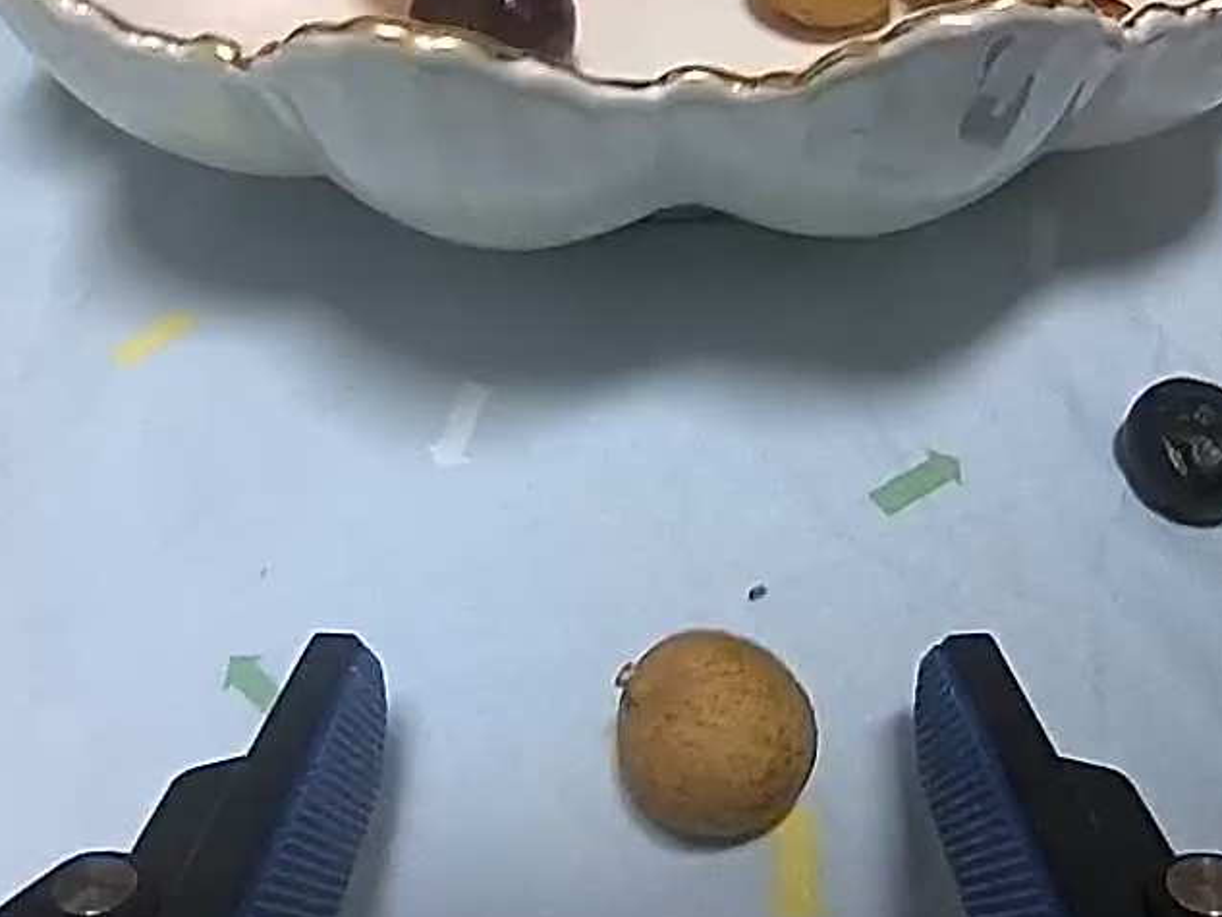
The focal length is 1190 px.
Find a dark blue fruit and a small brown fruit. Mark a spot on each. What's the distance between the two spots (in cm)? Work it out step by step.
Dark blue fruit: pixel (1190, 450), depth ≈ 14.7 cm
Small brown fruit: pixel (719, 738), depth ≈ 11.7 cm
Gap across the image ≈ 7.1 cm
Depth gap = 14.7 - 11.7 = 3.0 cm
Distance = √(gap across the image² + depth gap²) = √(7.1² + 3.0²) = 7.7 cm
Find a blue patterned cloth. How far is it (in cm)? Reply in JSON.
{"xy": [45, 508], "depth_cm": 15.7}
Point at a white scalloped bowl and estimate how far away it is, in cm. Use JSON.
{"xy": [317, 122], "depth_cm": 12.7}
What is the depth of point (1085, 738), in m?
0.131
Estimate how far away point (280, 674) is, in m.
0.141
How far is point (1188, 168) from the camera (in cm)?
19.7
